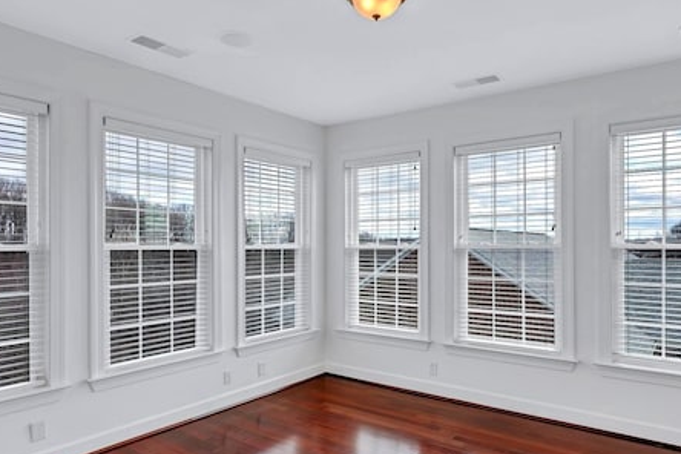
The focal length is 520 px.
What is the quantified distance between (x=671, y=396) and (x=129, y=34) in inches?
171

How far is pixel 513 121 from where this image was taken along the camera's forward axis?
4.35 m

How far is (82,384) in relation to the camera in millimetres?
3443

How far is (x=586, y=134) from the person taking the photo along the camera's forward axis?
3985 mm

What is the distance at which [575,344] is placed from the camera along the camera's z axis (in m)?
3.96

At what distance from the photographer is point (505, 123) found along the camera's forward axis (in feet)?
14.4

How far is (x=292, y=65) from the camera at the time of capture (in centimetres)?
377

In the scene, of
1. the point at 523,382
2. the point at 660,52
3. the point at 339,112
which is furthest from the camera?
the point at 339,112

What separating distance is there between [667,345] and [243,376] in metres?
3.38

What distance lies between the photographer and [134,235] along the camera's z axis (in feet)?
12.5

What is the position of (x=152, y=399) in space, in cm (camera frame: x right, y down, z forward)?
(-142, 131, 386)

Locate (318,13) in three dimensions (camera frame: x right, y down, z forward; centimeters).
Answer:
(-12, -120, 296)

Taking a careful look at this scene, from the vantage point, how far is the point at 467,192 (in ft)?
15.2

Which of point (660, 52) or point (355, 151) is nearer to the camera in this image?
point (660, 52)

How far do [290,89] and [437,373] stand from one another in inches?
112

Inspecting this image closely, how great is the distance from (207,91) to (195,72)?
1.27ft

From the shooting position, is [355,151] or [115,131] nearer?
[115,131]

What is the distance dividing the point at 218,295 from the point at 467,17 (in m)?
2.84

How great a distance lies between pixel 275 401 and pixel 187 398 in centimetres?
83

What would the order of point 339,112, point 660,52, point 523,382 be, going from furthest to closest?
point 339,112 → point 523,382 → point 660,52

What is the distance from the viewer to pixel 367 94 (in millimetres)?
4454

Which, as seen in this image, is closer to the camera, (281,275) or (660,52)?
(660,52)

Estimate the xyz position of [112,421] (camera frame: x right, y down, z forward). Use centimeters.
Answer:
(-161, 137, 360)
